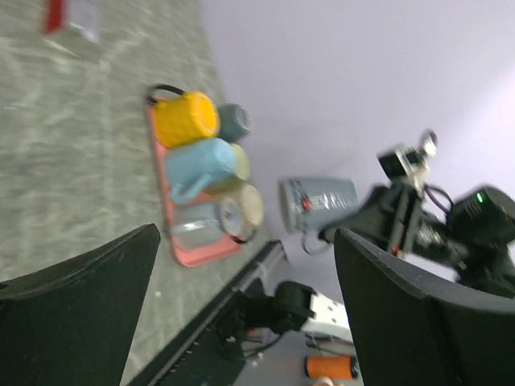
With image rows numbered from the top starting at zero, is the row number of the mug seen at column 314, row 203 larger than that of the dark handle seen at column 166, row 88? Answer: yes
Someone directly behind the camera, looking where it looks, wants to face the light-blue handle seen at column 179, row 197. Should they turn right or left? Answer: left
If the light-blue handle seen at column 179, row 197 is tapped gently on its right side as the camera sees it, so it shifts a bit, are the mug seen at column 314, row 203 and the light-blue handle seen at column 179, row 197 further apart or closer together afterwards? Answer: further apart
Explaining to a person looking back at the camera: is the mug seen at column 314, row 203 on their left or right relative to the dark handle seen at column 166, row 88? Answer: left
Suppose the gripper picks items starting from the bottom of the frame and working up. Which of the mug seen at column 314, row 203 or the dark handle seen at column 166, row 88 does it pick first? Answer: the mug
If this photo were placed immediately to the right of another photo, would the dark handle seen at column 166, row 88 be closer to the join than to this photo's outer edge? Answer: yes
